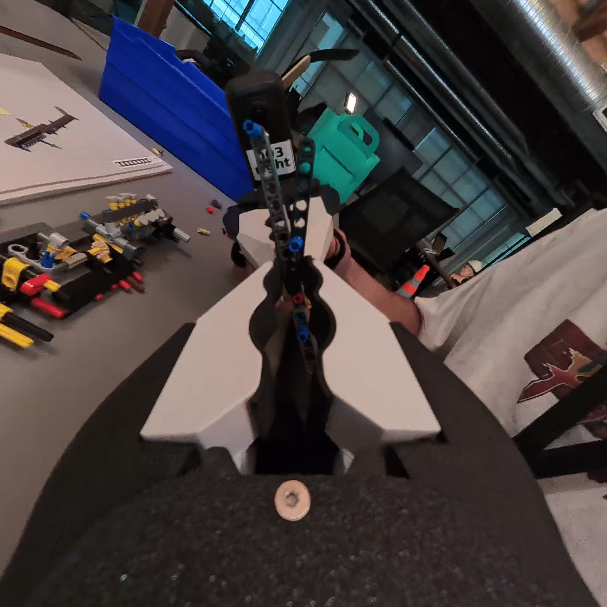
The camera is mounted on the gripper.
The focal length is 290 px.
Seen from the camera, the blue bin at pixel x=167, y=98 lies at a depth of 40.7 centimetres.
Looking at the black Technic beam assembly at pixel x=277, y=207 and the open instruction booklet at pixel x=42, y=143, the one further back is the open instruction booklet.
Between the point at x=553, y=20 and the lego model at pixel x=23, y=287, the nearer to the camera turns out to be the lego model at pixel x=23, y=287.
